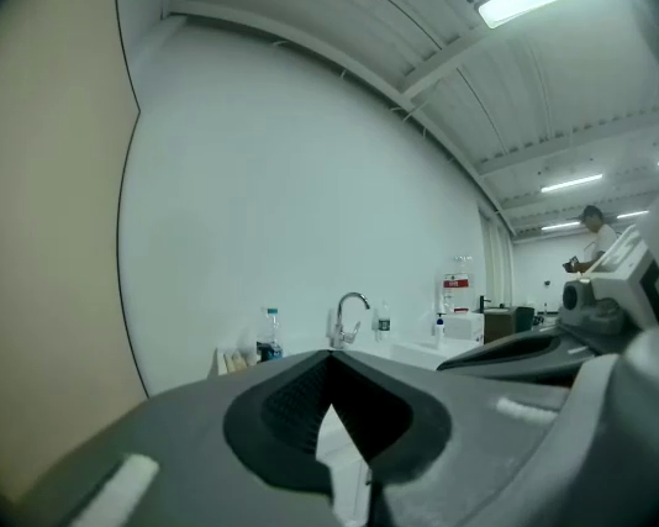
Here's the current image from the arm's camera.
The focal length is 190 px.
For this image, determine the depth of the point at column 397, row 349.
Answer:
Approx. 0.900 metres.
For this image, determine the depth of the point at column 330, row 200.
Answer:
Approx. 0.949 metres.
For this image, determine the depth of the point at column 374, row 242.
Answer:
Approx. 1.090 metres.
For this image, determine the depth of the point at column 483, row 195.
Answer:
Approx. 2.928 metres.
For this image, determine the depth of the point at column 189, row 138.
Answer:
Approx. 0.590 metres.
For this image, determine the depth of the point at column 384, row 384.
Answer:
Approx. 0.069 metres.
